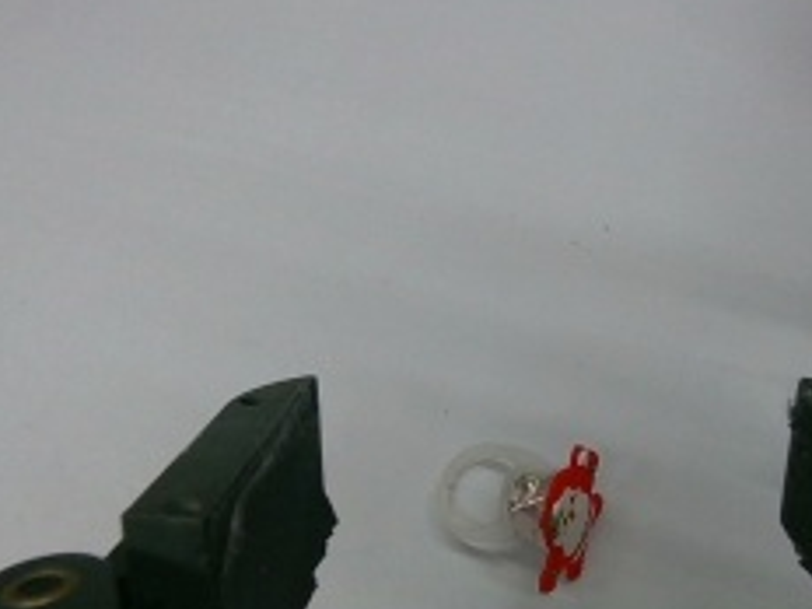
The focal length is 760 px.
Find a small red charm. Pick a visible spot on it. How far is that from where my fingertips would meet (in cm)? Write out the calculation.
Where the fingertips would meet: pixel (551, 439), depth ≈ 11.2 cm
Small red charm: pixel (572, 502), depth ≈ 14.3 cm
Ahead = object depth - fingertip depth = 14.3 - 11.2 = 3.1 cm
Right of the fingertips ≈ 0.6 cm
Down from the fingertips ≈ 1.4 cm
Straight-line distance = √(ahead² + right² + down²) = √(3.1² + 0.6² + 1.4²) = 3.5 cm
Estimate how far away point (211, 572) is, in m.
0.07
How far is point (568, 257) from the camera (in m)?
0.18
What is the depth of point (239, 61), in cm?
21.8
